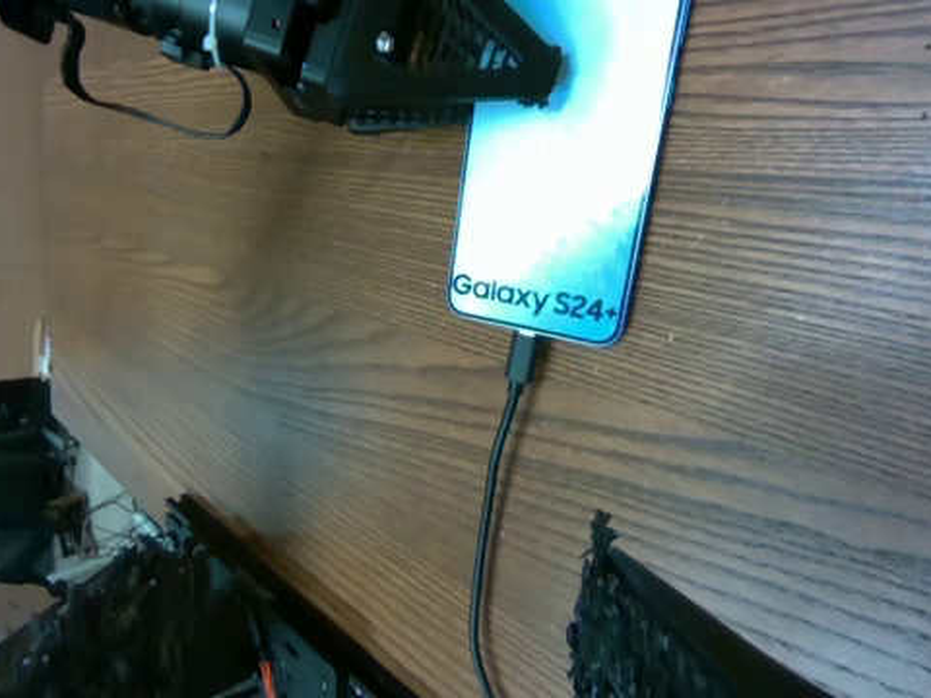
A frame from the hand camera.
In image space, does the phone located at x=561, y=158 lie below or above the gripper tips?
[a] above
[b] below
a
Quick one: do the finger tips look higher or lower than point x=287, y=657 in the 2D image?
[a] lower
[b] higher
b
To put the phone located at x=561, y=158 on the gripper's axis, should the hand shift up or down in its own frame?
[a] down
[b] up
b
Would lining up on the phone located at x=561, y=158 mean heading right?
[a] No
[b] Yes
b
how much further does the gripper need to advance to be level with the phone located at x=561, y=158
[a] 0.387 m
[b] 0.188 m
b
